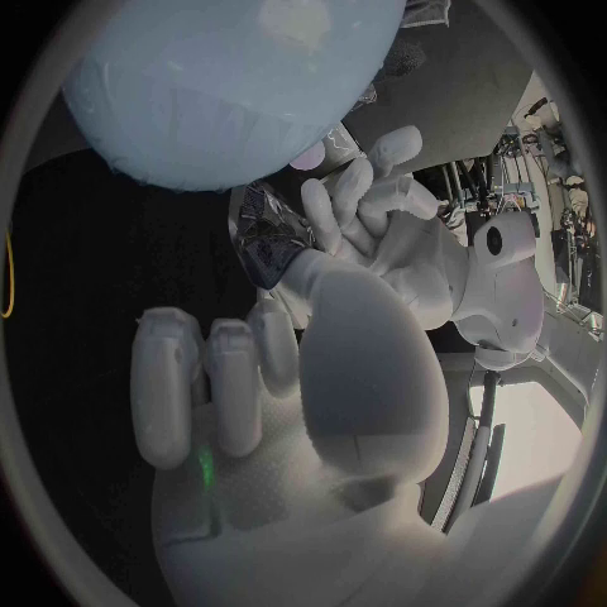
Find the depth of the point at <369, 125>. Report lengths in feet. 0.8 feet
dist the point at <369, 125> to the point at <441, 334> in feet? 10.2 feet
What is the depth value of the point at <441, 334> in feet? 7.4 feet
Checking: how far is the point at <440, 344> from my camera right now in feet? 7.5 feet
